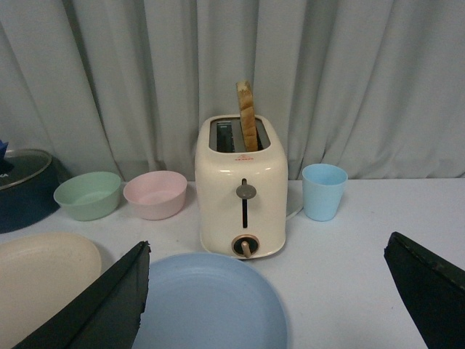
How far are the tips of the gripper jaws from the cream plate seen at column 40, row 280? around 435 millimeters
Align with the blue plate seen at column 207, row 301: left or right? left
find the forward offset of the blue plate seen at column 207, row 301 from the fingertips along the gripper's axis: around 165 millimeters
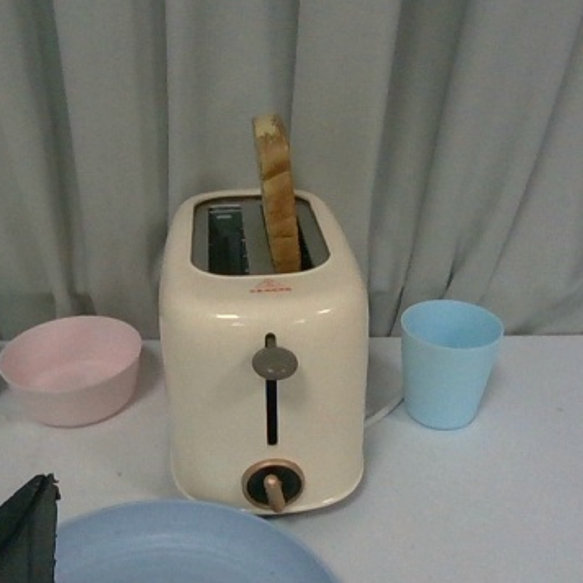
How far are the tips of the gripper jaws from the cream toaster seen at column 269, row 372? around 245 millimeters
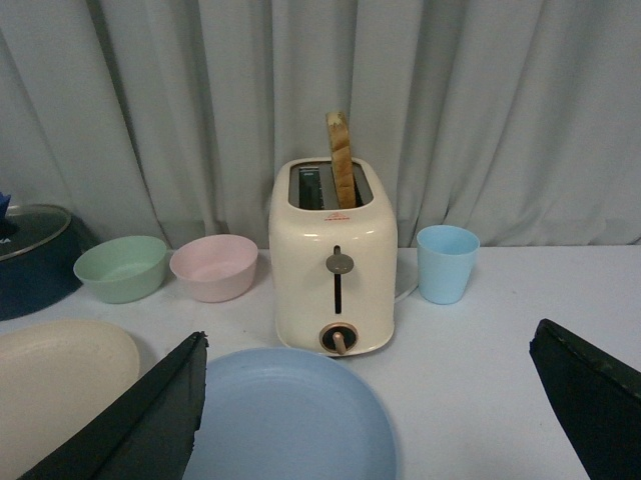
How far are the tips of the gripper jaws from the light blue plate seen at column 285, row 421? around 301 millimeters
